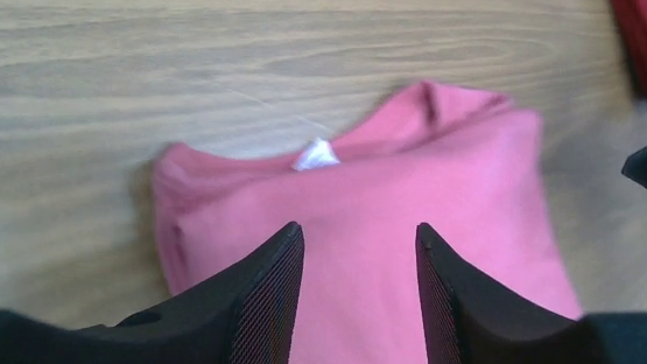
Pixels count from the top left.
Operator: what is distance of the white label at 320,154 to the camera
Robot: About 23.4 centimeters.
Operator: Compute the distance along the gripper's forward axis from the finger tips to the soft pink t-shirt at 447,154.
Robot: About 10.7 centimeters.
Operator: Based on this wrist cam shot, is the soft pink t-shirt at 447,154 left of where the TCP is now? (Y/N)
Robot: N.
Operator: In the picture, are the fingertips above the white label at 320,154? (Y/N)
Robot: N.
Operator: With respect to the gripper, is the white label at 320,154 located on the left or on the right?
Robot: Left.
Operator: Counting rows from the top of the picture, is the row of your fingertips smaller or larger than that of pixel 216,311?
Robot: Smaller.
